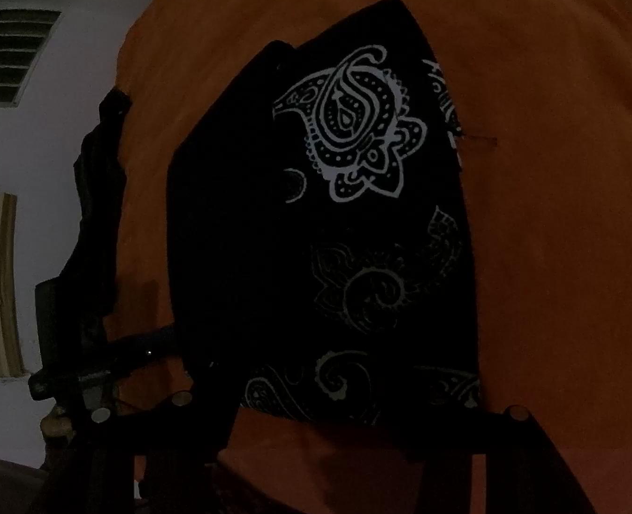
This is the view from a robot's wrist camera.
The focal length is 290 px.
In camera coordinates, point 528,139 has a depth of 0.104 meters.
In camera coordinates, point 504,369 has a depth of 0.109 meters.
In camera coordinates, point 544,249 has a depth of 0.101 meters.
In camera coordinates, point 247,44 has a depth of 0.249 meters.
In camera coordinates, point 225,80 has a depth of 0.270 meters.
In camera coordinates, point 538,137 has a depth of 0.100 meters.
